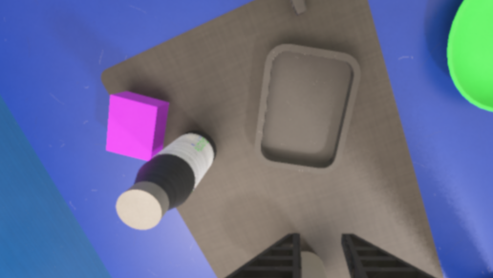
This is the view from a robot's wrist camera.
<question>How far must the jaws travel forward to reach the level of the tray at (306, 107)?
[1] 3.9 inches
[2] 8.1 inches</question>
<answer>2</answer>
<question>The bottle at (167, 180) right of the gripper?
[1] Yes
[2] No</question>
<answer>2</answer>
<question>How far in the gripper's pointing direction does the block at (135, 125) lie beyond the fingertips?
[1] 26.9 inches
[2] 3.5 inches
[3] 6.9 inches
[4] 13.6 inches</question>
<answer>3</answer>
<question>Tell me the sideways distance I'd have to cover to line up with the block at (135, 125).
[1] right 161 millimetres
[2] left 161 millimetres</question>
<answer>2</answer>
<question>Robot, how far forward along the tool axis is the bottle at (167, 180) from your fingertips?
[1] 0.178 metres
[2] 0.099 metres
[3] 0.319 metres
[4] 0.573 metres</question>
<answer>2</answer>
